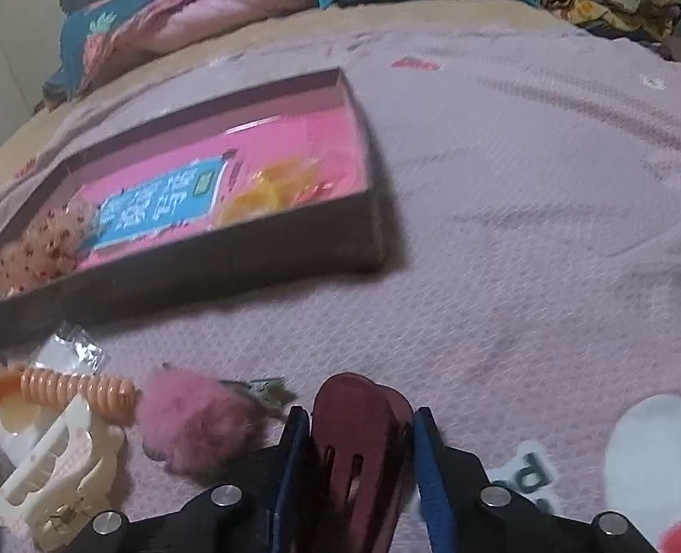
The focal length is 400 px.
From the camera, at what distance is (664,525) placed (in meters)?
0.076

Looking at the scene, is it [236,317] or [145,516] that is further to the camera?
[236,317]

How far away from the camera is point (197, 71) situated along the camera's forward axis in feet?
1.872

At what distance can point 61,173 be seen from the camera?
0.336 metres

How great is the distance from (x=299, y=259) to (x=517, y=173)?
0.134 m

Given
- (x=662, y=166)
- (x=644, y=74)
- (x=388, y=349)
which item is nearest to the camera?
(x=388, y=349)

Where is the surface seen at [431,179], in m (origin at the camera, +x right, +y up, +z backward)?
(0.051, 0.056, -0.220)

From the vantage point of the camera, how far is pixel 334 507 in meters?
0.098

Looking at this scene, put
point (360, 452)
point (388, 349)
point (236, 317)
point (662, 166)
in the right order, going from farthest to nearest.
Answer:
point (662, 166)
point (236, 317)
point (388, 349)
point (360, 452)

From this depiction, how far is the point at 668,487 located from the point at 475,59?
43.5cm

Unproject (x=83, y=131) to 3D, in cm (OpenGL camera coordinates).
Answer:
(-40.5, 24.0, -51.0)

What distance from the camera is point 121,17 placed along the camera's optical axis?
0.935 metres

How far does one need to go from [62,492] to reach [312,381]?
4.30 inches

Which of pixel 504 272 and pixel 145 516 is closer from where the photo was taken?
pixel 145 516

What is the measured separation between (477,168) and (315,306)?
0.128 m

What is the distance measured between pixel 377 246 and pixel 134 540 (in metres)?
0.144

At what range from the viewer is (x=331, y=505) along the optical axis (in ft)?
0.324

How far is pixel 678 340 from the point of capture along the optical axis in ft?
0.384

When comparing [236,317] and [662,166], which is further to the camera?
[662,166]

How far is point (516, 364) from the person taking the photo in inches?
5.09

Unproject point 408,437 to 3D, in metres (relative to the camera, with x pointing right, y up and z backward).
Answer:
(0.020, -0.047, -0.109)

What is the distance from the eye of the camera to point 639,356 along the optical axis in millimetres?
117

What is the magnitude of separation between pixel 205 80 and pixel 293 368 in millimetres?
513
